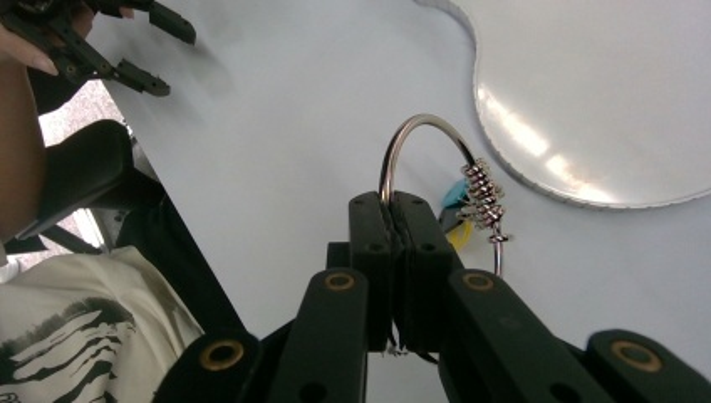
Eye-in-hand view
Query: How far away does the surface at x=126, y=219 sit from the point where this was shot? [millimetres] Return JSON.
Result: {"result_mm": 528}
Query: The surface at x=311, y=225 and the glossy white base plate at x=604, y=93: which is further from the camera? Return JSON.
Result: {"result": "surface at x=311, y=225"}
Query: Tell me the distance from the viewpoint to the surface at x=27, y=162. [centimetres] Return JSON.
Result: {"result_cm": 43.0}
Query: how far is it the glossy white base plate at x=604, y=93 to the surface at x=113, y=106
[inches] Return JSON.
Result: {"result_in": 61.3}
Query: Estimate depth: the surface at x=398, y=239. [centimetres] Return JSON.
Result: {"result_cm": 9.2}
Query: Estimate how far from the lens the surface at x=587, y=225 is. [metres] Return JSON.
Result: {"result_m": 0.225}
